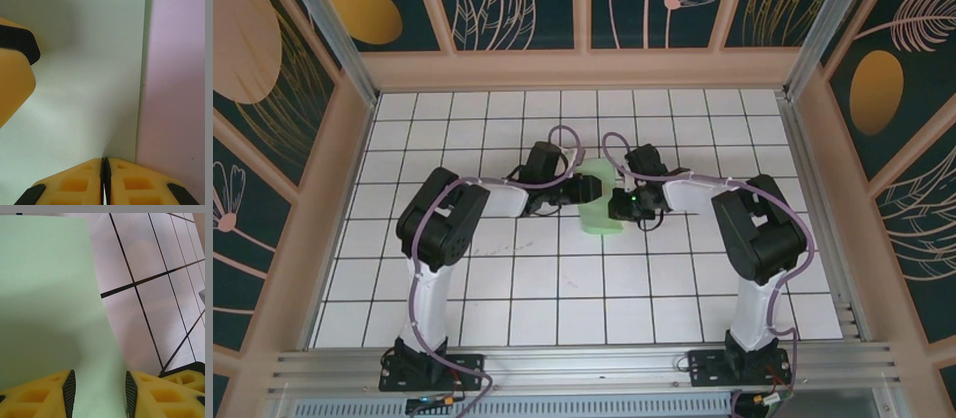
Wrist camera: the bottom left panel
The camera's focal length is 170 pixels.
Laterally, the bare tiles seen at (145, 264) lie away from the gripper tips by 56 mm to the right.
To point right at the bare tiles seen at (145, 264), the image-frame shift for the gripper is up.
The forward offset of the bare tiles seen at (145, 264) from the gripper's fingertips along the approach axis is 142 mm.
